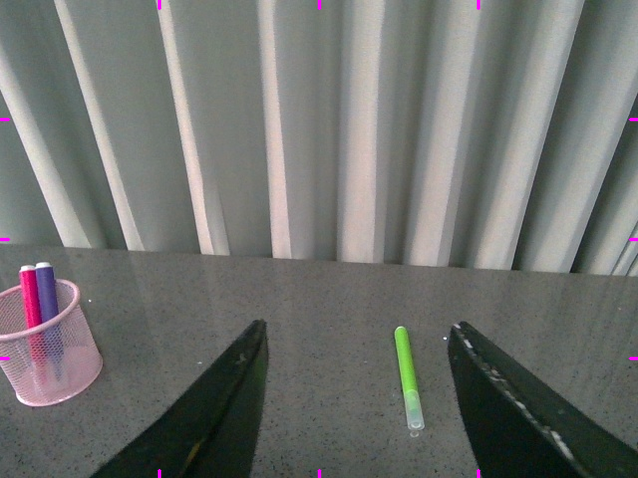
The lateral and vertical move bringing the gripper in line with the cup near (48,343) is ten inches left and eight inches down.
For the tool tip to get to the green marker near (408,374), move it three inches right, ten inches down and nine inches forward.
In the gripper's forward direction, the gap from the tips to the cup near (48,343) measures eight inches.
